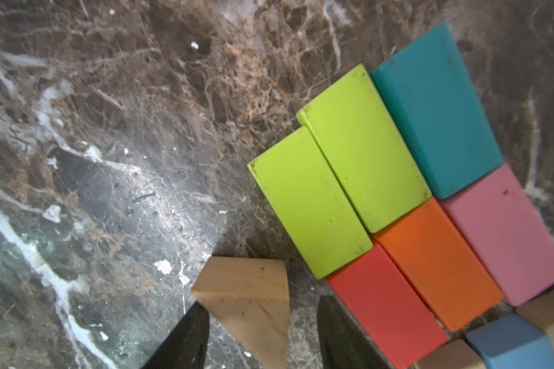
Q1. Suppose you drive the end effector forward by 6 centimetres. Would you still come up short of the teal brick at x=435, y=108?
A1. No

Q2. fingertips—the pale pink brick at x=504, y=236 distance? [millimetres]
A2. Approximately 110 millimetres.

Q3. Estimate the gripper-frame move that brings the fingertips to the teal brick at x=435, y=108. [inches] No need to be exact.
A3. Move 3 inches right, 3 inches up and 1 inch forward.

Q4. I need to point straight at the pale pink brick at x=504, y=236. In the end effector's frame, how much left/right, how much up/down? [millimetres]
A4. It's 106 millimetres right and 28 millimetres up.

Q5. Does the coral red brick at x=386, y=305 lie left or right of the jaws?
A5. Looks like right.

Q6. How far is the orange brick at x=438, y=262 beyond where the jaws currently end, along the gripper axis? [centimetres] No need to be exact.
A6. 1 centimetre forward.

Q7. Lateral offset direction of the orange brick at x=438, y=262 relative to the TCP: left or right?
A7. Should be right.

